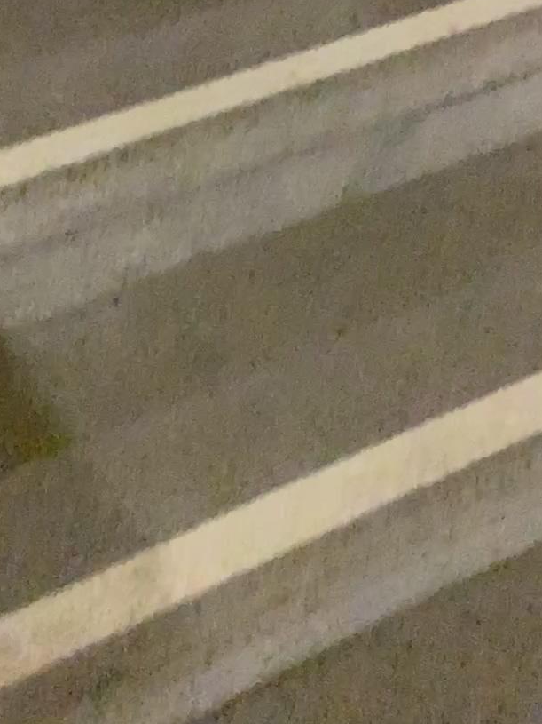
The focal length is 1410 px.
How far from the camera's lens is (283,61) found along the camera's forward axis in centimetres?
121

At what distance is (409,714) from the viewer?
108 centimetres

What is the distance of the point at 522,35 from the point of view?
1258mm

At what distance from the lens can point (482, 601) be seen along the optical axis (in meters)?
1.17

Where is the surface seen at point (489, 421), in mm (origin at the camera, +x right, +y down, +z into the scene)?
(164, 44, 1073)

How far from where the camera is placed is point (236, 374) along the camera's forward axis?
1.14 m

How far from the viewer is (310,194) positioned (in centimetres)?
128

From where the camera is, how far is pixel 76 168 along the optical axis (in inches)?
43.6

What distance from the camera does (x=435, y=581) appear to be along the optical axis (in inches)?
42.8

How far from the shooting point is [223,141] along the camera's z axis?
3.78 ft

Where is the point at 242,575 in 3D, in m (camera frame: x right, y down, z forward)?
(-0.02, 0.14, 0.98)
